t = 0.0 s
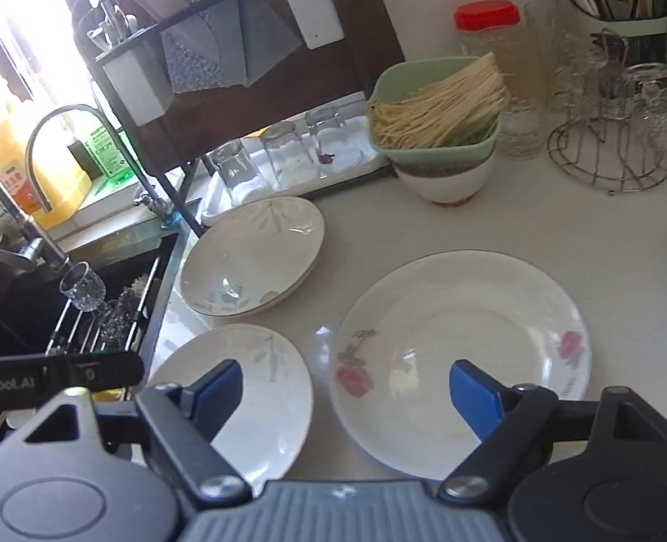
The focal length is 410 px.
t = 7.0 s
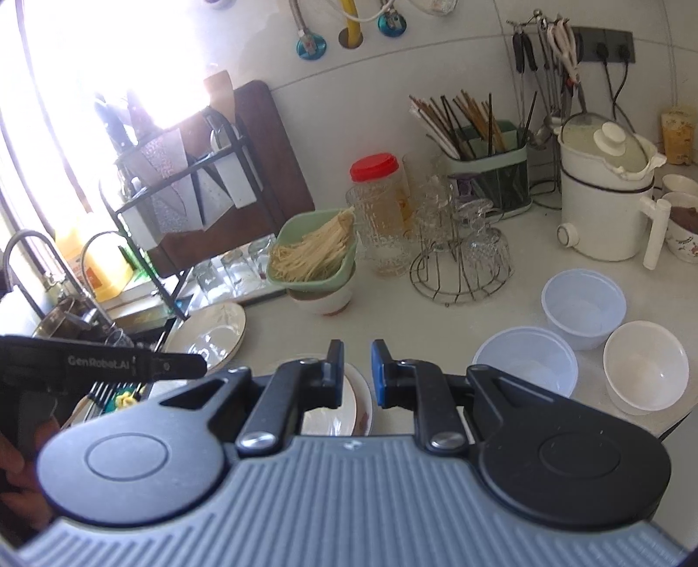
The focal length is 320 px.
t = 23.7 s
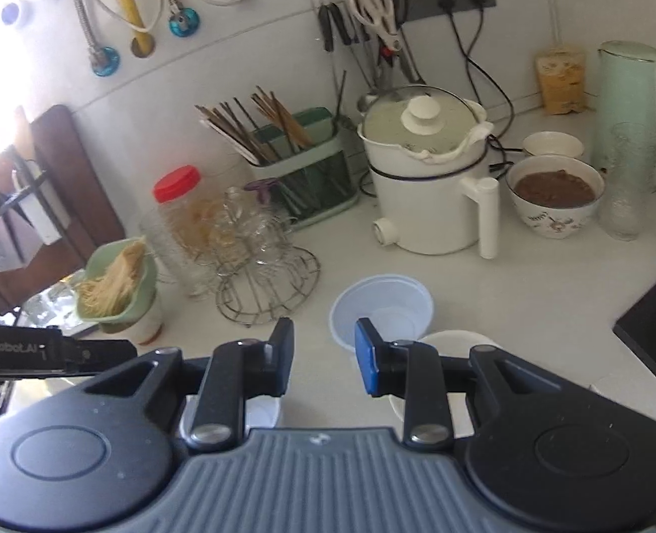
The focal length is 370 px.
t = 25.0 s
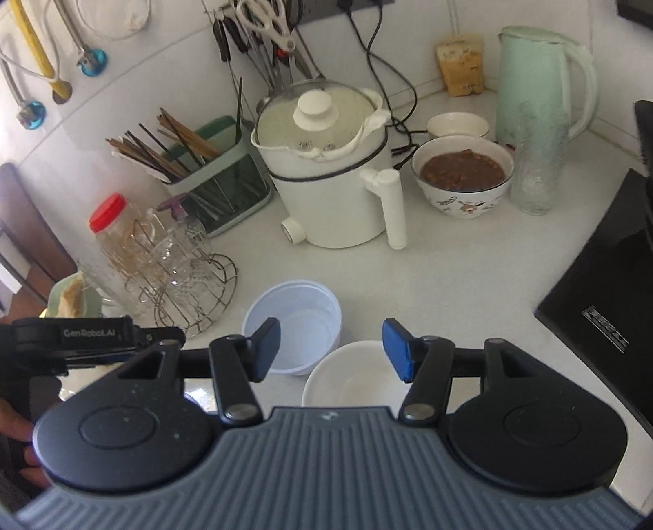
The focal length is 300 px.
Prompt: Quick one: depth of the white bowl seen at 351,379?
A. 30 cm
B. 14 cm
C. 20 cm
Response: A. 30 cm

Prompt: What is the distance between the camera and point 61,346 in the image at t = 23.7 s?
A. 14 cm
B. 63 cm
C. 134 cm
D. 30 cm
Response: A. 14 cm

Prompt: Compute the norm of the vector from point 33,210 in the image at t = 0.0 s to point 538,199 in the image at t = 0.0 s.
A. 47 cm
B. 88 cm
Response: B. 88 cm

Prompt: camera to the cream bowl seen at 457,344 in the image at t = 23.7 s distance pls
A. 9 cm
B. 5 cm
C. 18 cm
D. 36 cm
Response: D. 36 cm

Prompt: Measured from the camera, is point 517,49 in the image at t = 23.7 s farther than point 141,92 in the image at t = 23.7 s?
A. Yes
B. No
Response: A. Yes

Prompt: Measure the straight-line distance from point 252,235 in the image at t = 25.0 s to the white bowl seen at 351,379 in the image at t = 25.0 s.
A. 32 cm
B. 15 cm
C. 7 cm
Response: A. 32 cm

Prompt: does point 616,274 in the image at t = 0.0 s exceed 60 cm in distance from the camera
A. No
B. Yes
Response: A. No

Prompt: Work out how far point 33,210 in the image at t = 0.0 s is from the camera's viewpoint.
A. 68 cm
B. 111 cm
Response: A. 68 cm

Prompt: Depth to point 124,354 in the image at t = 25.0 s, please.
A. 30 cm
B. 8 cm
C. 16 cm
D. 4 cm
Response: C. 16 cm

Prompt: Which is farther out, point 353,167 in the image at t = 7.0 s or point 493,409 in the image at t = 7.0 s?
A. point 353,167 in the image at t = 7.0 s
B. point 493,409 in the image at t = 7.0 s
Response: A. point 353,167 in the image at t = 7.0 s

